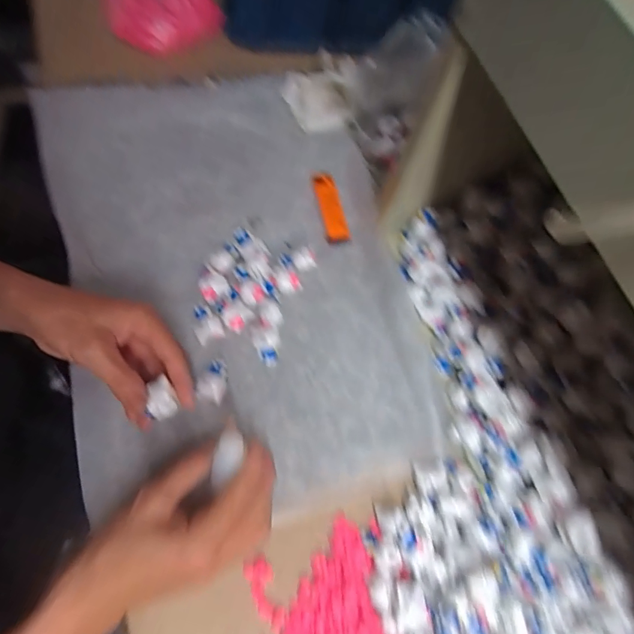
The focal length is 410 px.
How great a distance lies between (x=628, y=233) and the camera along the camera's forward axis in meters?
0.156

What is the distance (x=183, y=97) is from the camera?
461 mm

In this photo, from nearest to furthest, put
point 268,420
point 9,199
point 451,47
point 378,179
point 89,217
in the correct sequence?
1. point 451,47
2. point 268,420
3. point 89,217
4. point 378,179
5. point 9,199

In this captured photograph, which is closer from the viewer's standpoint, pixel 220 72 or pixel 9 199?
pixel 220 72

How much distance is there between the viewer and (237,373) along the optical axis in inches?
14.31

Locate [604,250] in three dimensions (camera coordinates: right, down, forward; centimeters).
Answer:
(12.0, -2.8, 17.0)

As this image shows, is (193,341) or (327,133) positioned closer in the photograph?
(193,341)

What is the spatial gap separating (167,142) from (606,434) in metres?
0.484

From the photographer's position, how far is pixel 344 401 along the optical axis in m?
0.366

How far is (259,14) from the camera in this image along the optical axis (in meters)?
0.580

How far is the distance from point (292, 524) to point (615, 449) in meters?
0.248

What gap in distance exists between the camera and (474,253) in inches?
15.05

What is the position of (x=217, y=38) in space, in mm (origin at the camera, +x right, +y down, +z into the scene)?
(-117, -329, 482)

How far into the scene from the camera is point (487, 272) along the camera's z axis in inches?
14.96

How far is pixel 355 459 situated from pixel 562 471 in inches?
6.18

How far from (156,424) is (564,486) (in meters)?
0.319

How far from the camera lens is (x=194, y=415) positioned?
1.109 feet

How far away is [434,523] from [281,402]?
0.154 m

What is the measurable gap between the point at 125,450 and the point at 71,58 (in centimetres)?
45.0

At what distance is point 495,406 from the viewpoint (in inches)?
13.17

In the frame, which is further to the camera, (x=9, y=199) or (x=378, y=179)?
(x=9, y=199)

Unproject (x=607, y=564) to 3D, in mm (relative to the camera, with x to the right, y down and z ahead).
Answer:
(197, 167, 276)

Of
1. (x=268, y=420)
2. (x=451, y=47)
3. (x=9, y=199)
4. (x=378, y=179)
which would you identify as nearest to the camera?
(x=451, y=47)
